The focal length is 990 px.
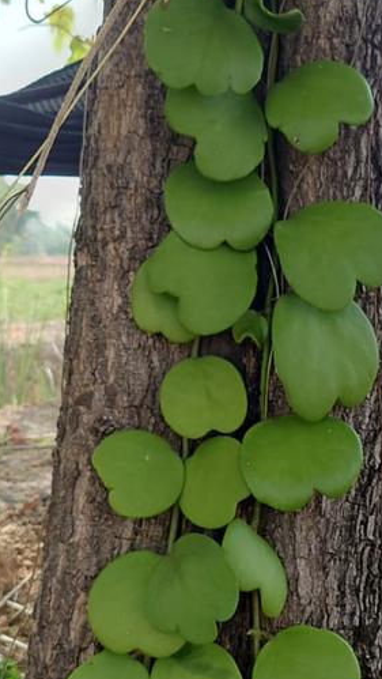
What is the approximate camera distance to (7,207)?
63cm

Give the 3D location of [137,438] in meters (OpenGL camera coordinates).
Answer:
(-0.04, -0.07, -0.67)

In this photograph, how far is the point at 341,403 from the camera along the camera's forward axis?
2.12 ft

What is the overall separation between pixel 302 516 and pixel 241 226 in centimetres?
20

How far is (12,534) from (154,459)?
129 cm

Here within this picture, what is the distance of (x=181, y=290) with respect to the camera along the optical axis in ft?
2.15

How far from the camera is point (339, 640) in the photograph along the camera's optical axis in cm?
63

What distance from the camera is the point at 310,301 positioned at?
0.63 meters

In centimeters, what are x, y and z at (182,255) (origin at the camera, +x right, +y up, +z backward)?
(0, 5, -66)

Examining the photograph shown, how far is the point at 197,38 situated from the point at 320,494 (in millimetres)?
305

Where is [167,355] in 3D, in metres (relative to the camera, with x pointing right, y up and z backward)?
(-0.02, -0.01, -0.71)

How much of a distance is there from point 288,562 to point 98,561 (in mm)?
139

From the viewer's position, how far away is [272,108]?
0.66 m

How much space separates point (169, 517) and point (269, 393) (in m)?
0.11

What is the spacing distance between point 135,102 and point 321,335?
0.73 feet

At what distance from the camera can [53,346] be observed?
553cm

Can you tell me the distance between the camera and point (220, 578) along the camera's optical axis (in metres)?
0.62

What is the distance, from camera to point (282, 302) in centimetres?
64
